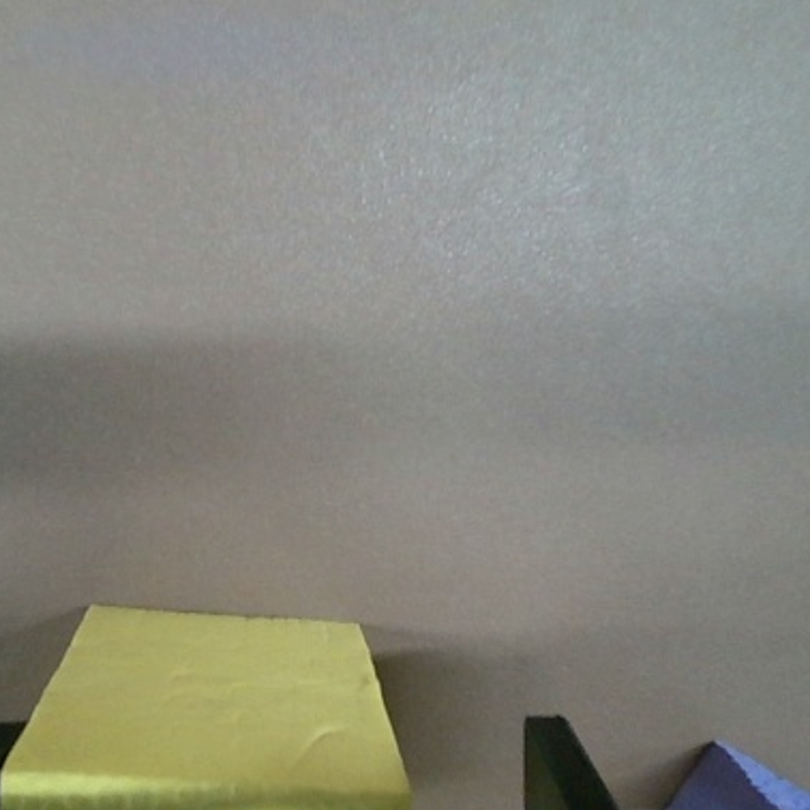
Operator: How far off are the gripper fingertips from the yellow block located at (211,761)? Report lengths in centimetres.
Robot: 4.1 cm
